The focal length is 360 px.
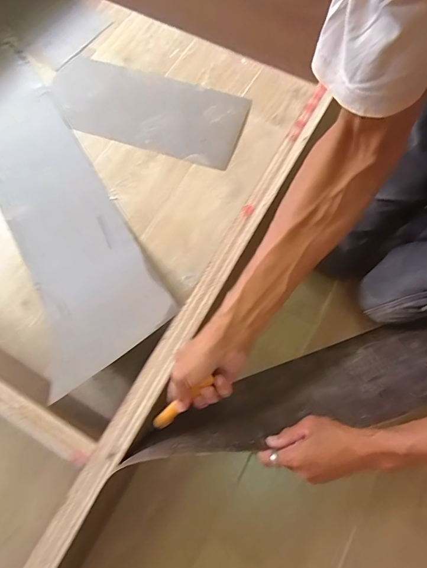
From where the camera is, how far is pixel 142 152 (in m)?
0.882

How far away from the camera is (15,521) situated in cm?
61.9

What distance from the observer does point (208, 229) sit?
809 mm

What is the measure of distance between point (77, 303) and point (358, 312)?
0.569 m

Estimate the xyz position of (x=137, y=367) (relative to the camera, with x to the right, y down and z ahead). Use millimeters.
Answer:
(-153, 169, 723)

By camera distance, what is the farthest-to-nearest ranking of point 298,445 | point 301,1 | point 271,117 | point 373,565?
point 271,117 → point 301,1 → point 373,565 → point 298,445

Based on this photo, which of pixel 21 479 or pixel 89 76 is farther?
pixel 89 76

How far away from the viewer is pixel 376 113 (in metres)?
0.299

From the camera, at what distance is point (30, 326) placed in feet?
2.426

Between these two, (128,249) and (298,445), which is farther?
(128,249)

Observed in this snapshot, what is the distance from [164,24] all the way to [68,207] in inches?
25.04

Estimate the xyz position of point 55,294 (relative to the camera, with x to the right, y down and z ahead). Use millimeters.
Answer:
(-320, 22, 727)

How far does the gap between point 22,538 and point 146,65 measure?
3.645 ft

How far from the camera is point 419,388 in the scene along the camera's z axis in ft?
1.802

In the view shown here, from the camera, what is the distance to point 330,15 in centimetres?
29.8

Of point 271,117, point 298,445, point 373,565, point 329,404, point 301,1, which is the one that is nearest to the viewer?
point 298,445

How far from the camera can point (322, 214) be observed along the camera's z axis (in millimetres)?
372

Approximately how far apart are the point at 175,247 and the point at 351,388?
0.447 m

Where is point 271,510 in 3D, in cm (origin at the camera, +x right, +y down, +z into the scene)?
(10.6, 41.7, 65.8)

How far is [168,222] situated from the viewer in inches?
32.17

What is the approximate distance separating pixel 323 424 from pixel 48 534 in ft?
1.200

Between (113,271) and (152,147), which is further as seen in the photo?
(152,147)

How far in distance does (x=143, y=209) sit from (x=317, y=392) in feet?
1.774
